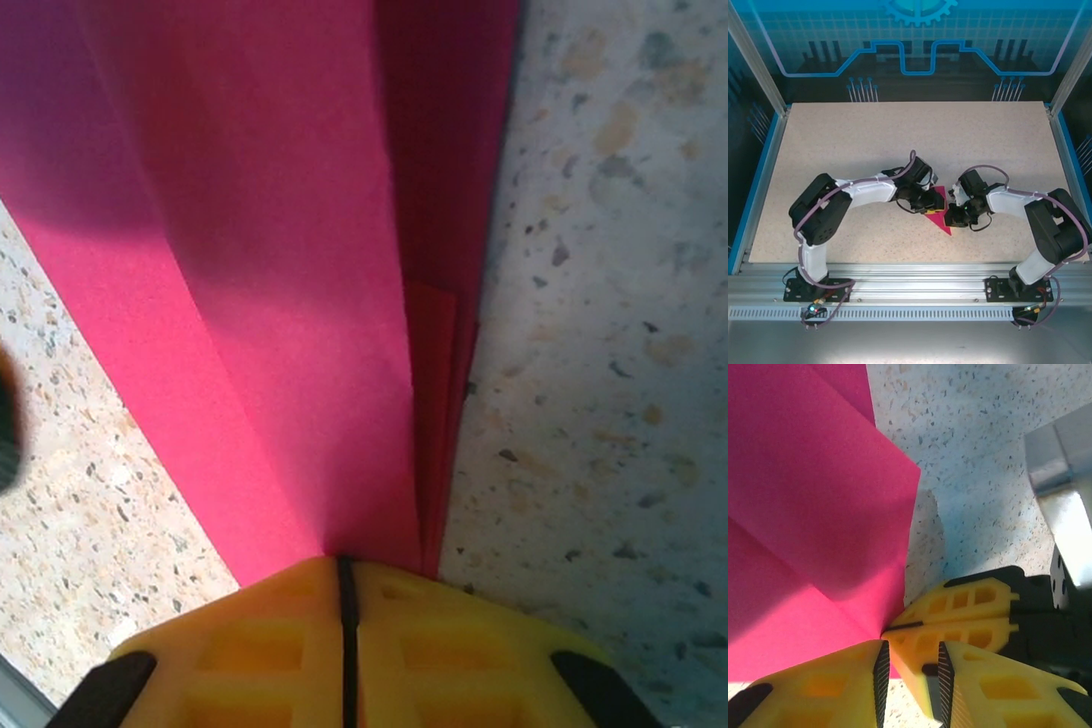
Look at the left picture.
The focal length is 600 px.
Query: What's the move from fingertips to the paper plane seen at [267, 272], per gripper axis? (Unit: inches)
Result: 0.4 in left, 2.0 in up and 0.0 in forward, gripper frame.
